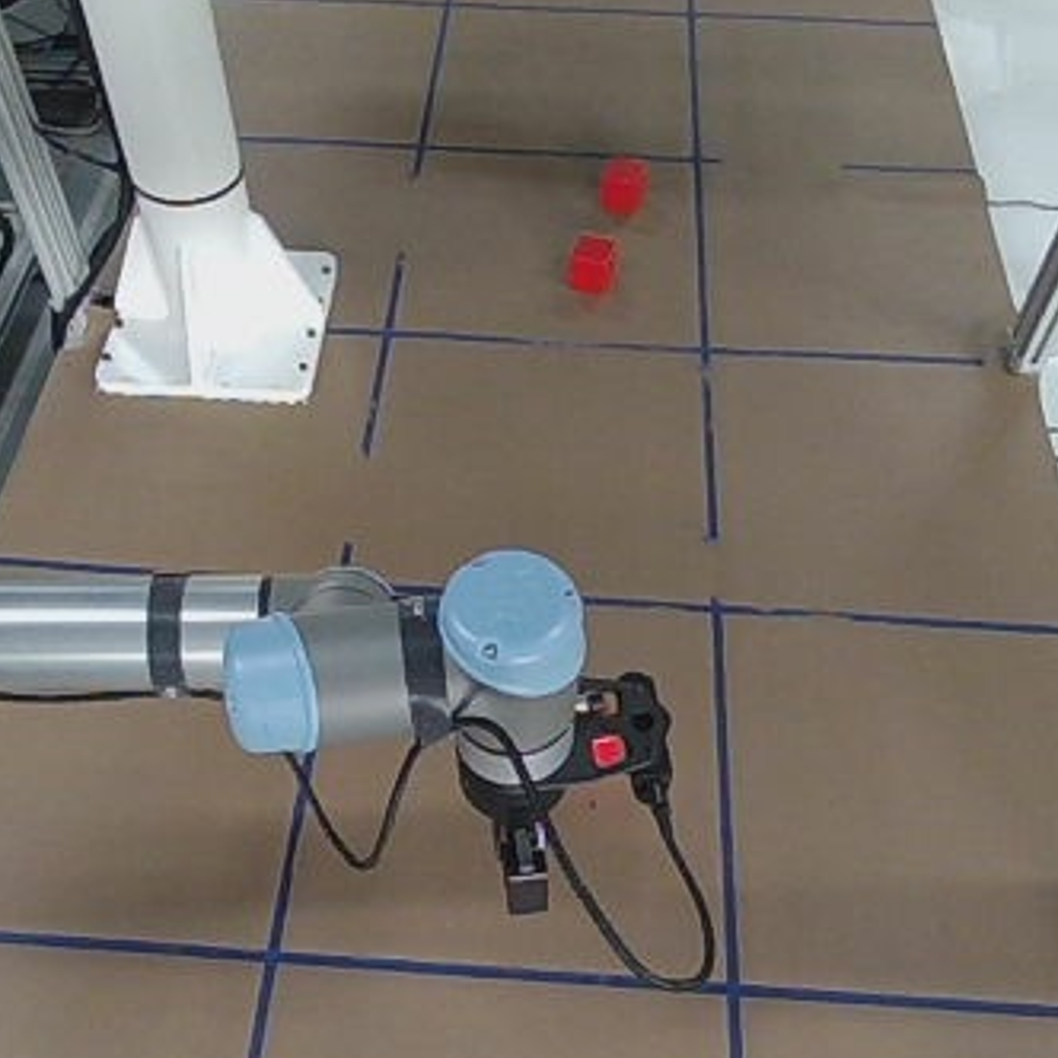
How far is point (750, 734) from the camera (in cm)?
115.0
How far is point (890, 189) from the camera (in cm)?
165.5
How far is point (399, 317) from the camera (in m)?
1.499
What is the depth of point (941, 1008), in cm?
100.0
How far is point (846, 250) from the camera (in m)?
1.584
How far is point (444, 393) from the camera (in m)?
1.425
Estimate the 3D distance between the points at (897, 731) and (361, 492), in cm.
63.0
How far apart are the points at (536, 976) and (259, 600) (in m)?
0.454
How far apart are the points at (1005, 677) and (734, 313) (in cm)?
59.1
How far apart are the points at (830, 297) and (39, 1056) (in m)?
1.255
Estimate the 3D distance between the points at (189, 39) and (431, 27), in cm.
88.6
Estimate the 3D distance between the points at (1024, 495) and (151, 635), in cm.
101.8
